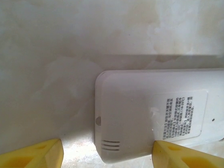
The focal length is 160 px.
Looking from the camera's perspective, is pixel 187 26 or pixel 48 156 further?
pixel 187 26

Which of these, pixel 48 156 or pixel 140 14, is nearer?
pixel 48 156

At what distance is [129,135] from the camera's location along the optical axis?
86 mm

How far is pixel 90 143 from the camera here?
9.8 cm

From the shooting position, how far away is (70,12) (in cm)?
8.0

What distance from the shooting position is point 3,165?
0.061m

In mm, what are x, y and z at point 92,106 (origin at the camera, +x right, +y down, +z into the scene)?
(-12, 14, 94)

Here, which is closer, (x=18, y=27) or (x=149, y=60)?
(x=18, y=27)

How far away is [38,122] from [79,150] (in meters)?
0.031

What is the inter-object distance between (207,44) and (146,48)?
0.165ft

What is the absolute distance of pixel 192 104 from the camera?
0.317ft

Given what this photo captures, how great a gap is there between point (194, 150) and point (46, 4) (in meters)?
0.101

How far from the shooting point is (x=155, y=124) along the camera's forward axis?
0.090 metres

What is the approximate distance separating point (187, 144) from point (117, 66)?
0.068m

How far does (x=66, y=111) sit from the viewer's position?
0.089 meters

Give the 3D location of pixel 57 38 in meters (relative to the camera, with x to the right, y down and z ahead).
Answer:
(-0.028, -0.023, 0.081)

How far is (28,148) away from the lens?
0.243 feet

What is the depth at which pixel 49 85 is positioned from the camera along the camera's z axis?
0.274ft

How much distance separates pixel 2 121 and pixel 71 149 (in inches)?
1.63

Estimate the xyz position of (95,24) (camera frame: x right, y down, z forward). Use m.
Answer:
(-0.009, -0.032, 0.086)
